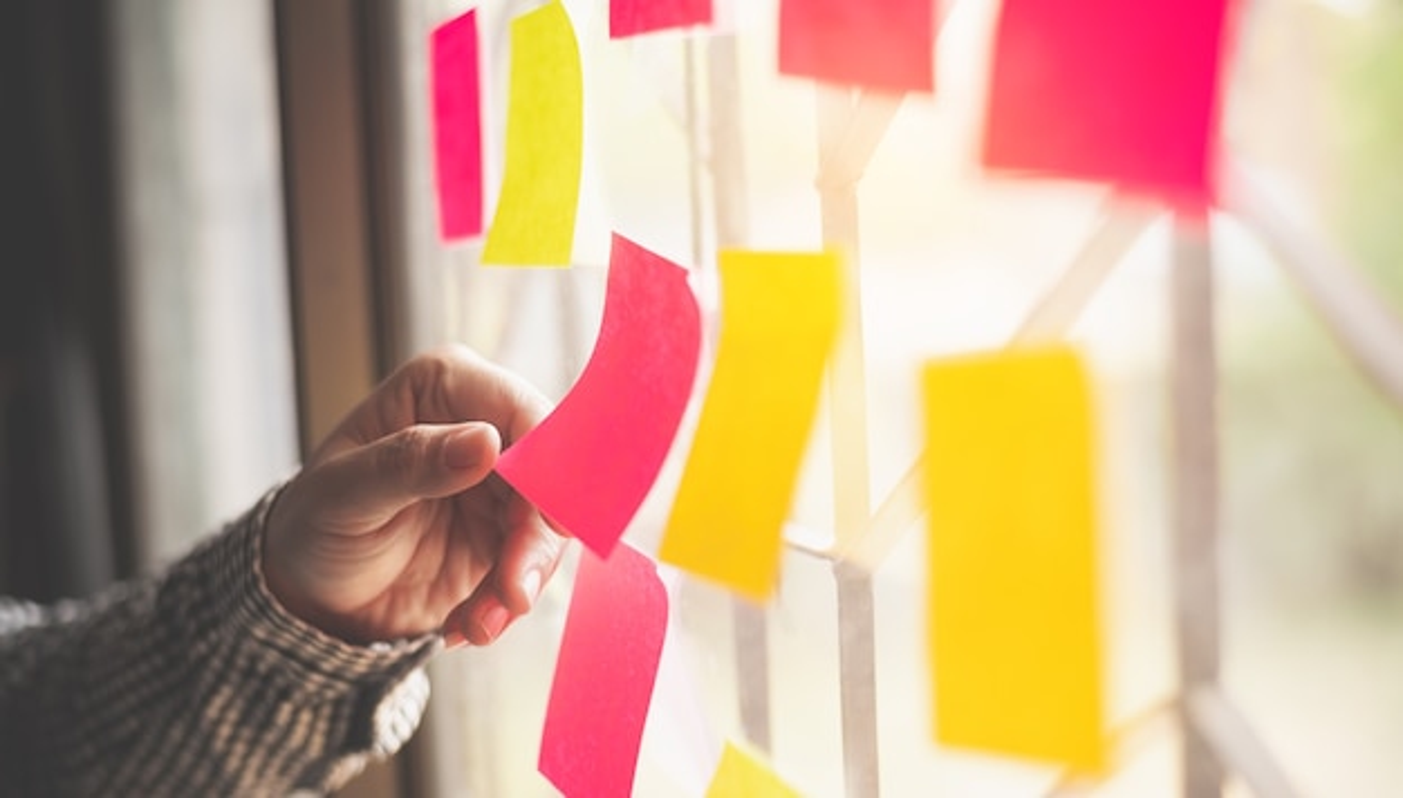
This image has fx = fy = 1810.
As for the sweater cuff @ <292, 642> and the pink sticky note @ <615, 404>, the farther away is the sweater cuff.
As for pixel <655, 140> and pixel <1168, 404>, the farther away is pixel <655, 140>.
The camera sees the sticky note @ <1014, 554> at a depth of 34.8cm.
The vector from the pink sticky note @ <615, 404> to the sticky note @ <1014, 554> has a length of 13.0cm.
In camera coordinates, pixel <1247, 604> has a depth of 35.2cm.
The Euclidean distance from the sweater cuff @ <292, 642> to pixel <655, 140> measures 20.6cm.
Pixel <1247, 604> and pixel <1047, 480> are 4.7cm apart.
